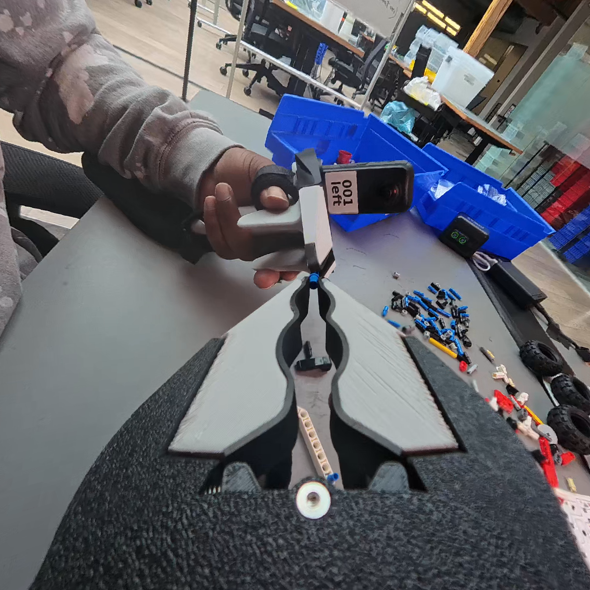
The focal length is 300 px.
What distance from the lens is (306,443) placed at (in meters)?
0.216

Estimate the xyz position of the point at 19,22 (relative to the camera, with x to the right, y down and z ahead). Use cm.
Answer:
(-21.6, -21.5, 26.5)

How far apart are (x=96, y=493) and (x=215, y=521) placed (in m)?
0.026

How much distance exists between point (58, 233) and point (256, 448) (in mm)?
1297

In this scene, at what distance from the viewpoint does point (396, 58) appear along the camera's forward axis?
430.0 centimetres

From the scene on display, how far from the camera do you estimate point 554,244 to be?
4.020m

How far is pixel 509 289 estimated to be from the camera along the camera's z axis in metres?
0.546

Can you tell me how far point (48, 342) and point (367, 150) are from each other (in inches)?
26.09

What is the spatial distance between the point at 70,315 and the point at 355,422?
235 mm

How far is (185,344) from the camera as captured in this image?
24.0 centimetres

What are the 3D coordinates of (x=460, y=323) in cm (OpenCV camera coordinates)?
(24.2, 4.3, 41.1)

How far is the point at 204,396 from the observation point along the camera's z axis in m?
0.076

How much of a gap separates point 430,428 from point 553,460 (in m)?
0.363

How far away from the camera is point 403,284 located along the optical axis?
0.426 meters

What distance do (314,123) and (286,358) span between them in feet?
1.802

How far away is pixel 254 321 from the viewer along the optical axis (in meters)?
0.104

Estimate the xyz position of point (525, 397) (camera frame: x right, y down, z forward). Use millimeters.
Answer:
(287, 128, 339)

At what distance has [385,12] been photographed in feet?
6.336
